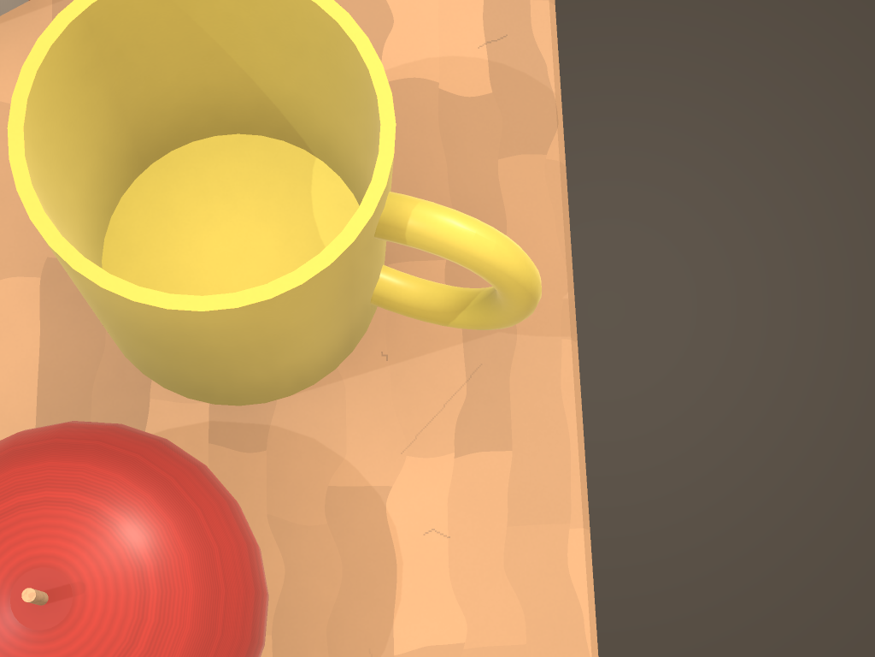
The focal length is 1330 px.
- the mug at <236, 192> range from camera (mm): 342
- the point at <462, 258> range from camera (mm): 268
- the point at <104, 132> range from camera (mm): 306
